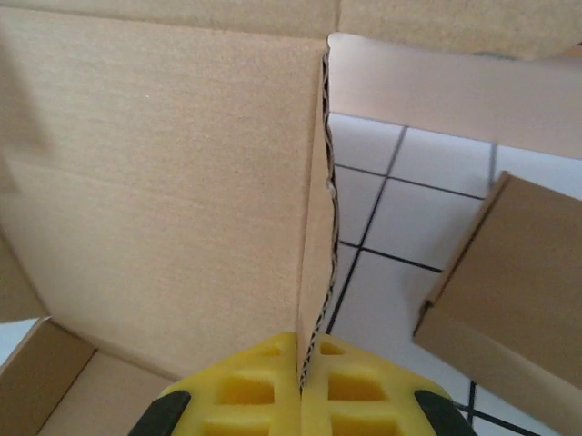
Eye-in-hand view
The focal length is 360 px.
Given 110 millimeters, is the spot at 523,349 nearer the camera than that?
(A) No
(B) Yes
A

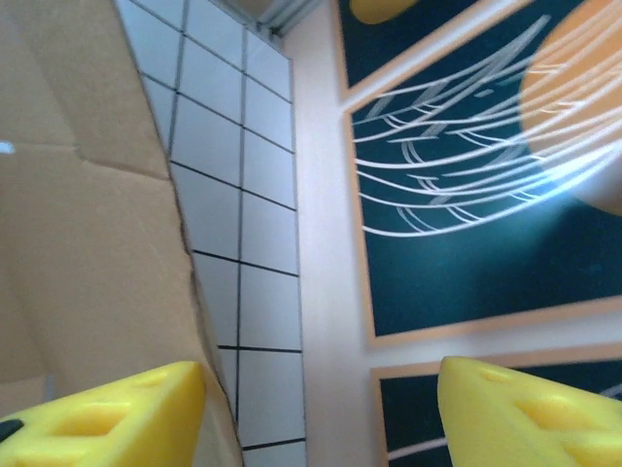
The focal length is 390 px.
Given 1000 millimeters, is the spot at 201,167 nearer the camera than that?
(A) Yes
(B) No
A

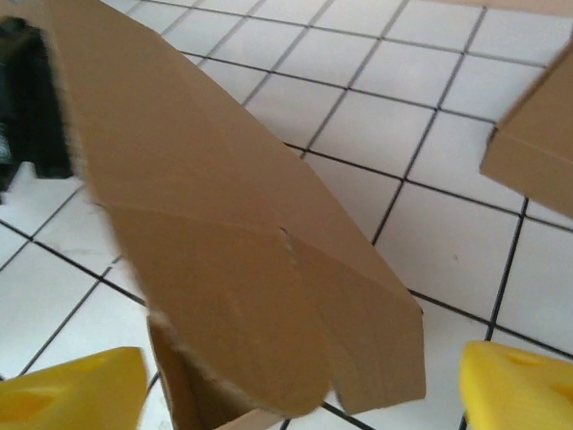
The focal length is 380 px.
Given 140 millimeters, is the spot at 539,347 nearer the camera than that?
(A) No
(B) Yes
A

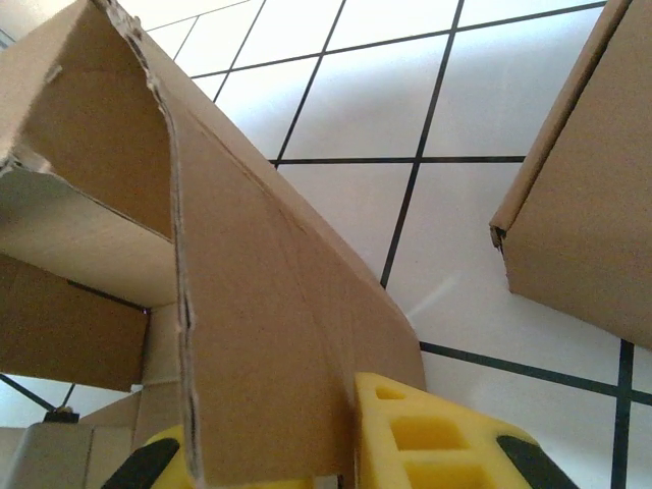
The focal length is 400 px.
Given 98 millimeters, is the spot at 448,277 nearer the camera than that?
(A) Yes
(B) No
B

